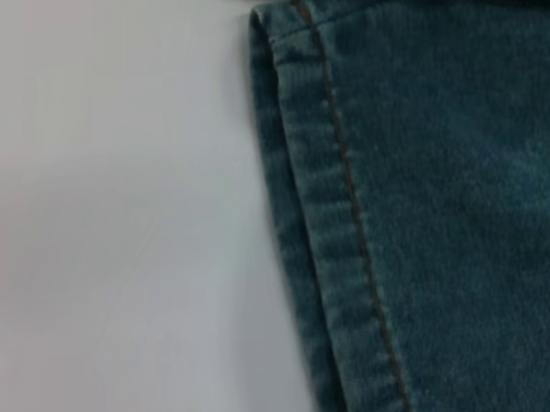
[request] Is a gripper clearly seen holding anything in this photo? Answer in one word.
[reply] No
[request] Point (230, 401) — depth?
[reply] roughly 0.203 metres
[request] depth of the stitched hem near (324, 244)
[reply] roughly 0.212 metres
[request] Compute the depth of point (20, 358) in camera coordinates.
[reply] roughly 0.209 metres
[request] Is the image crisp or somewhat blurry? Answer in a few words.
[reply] Somewhat blurry
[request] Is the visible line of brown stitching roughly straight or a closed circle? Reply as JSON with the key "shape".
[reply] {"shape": "roughly straight"}
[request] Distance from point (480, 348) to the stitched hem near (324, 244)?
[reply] roughly 0.056 metres
